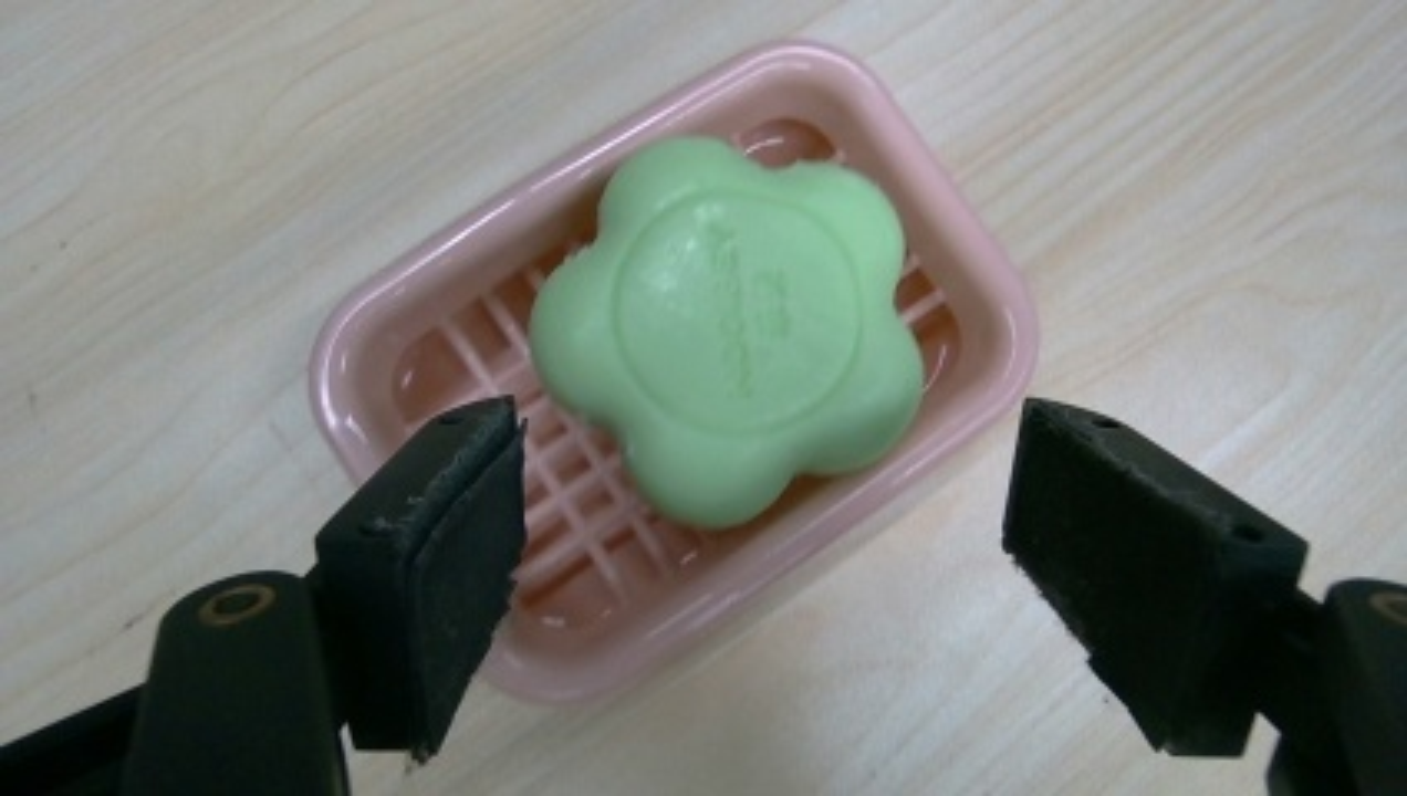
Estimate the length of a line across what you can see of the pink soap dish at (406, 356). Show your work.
Physical size ~ 8.5 cm
Opposite edges: (549, 171), (805, 555)
Size in pixels = sqrt((805 - 549)**2 + (555 - 171)**2) = 462 px
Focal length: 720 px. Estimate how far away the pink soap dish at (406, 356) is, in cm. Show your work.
Depth = focal length * physical size / size in pixels = 720 * 8.5 / 462 = 13.2 cm
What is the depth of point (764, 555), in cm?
12.7
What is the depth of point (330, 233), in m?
0.161
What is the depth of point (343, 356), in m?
0.129
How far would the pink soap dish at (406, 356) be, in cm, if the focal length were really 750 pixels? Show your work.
Depth = focal length * physical size / size in pixels = 750 * 8.5 / 462 = 13.8 cm
